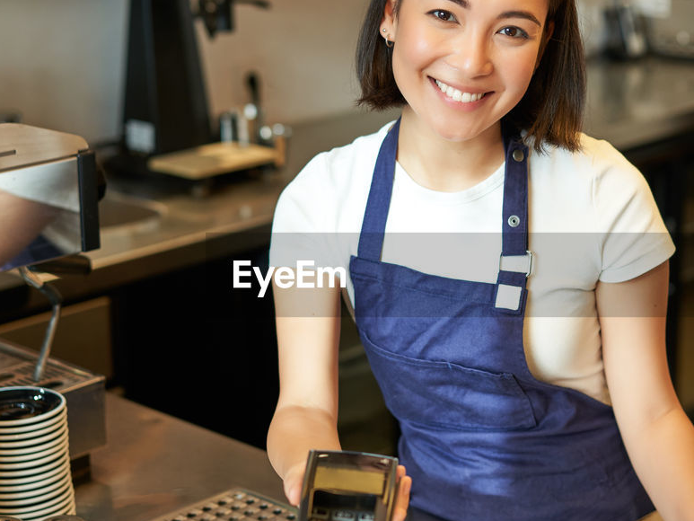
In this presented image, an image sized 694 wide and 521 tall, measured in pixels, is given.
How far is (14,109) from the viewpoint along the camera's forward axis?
299cm

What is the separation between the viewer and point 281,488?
1.64 metres

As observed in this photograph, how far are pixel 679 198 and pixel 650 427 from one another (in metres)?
2.16

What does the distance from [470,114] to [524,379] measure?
13.7 inches

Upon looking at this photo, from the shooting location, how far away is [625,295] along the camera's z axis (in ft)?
4.95

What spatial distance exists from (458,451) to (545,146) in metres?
0.41

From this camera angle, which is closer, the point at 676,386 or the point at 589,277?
the point at 589,277

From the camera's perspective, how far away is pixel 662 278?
1.51m

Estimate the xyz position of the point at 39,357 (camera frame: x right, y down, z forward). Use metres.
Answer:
(-0.42, 0.13, 1.75)

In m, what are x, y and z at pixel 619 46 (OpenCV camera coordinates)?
(0.91, -0.71, 4.23)

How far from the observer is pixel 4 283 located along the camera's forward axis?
7.57 ft

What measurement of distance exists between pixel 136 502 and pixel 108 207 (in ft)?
4.27

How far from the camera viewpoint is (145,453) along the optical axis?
1.77m

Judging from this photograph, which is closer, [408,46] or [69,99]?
[408,46]

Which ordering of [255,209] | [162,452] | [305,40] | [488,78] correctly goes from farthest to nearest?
[305,40] → [255,209] → [162,452] → [488,78]

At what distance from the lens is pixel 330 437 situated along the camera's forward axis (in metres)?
1.41

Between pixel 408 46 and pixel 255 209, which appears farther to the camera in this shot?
pixel 255 209

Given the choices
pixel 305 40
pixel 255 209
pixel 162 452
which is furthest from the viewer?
pixel 305 40

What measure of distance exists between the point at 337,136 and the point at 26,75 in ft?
2.77

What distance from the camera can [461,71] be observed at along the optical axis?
141cm

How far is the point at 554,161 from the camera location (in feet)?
5.09

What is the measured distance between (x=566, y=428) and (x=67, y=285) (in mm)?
1128

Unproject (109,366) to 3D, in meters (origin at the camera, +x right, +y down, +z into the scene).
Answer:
(-0.47, 0.21, 2.55)
